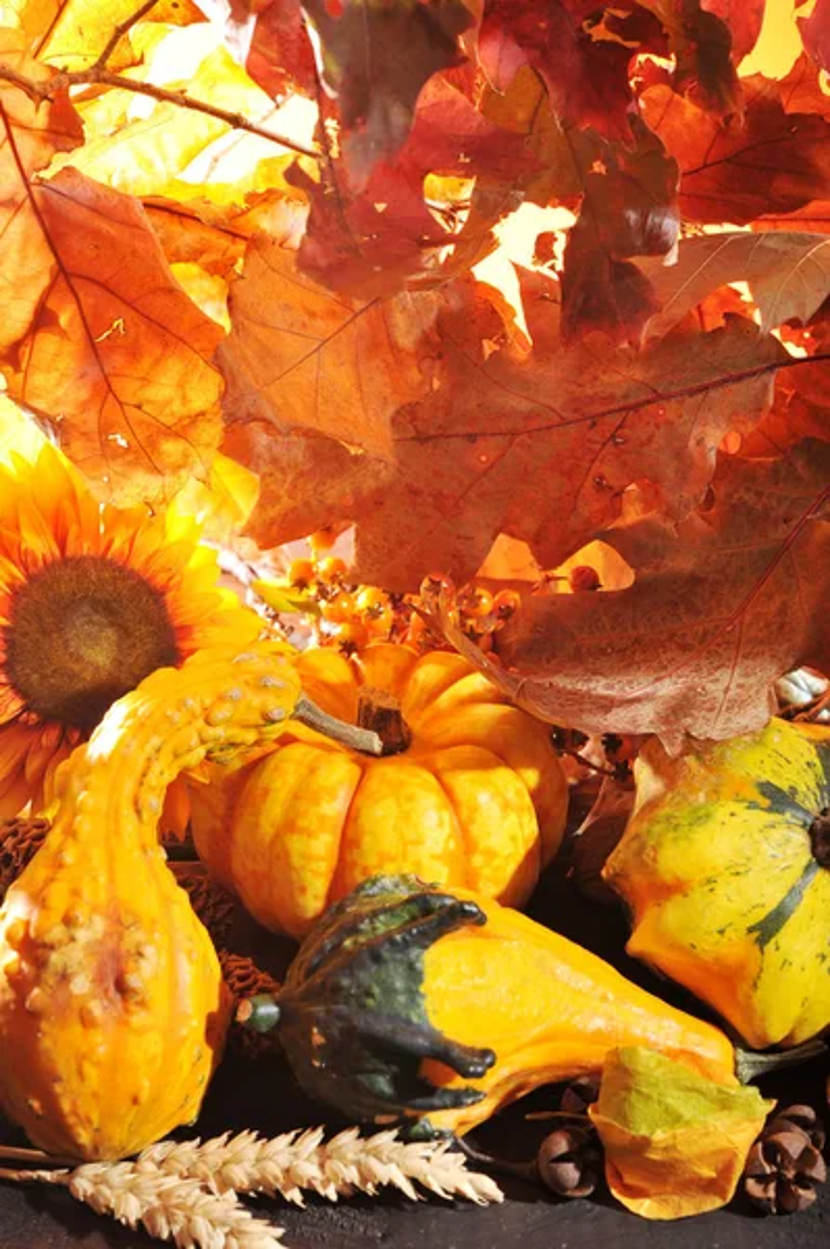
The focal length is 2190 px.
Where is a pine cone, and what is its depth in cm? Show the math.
Pixel: (248, 987)
Edges: (240, 954), (256, 1056)
Apparent size = sqrt((256 - 240)^2 + (1056 - 954)^2) = 103 px
True size: about 2.8 cm
Depth = focal length * true size / apparent size = 2190 * 2.8 / 103 = 59.5 cm
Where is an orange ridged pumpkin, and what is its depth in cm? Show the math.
Pixel: (387, 802)
Edges: (196, 835), (554, 752)
Apparent size = sqrt((554 - 196)^2 + (835 - 752)^2) = 367 px
True size: about 10.6 cm
Depth = focal length * true size / apparent size = 2190 * 10.6 / 367 = 63.3 cm
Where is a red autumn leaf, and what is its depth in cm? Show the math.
Pixel: (552, 440)
Edges: (356, 519), (781, 352)
Apparent size = sqrt((781 - 356)^2 + (519 - 352)^2) = 457 px
True size: about 12.3 cm
Depth = focal length * true size / apparent size = 2190 * 12.3 / 457 = 58.9 cm
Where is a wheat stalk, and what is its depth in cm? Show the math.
Pixel: (323, 1166)
Edges: (140, 1158), (498, 1187)
Apparent size = sqrt((498 - 140)^2 + (1187 - 1158)^2) = 359 px
True size: about 8.9 cm
Depth = focal length * true size / apparent size = 2190 * 8.9 / 359 = 54.3 cm
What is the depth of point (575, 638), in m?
0.601
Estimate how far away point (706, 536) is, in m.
0.591
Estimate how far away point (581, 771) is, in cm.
71.6
